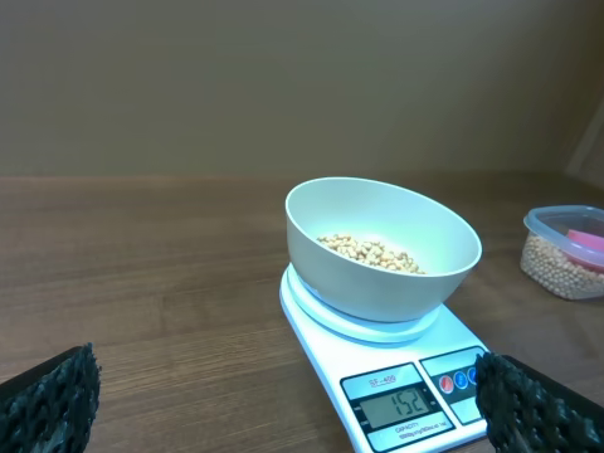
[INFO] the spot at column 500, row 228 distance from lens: 63 centimeters
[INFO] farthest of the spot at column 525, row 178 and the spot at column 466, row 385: The spot at column 525, row 178
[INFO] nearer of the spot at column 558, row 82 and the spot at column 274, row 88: The spot at column 274, row 88
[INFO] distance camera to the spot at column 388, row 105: 70 centimeters
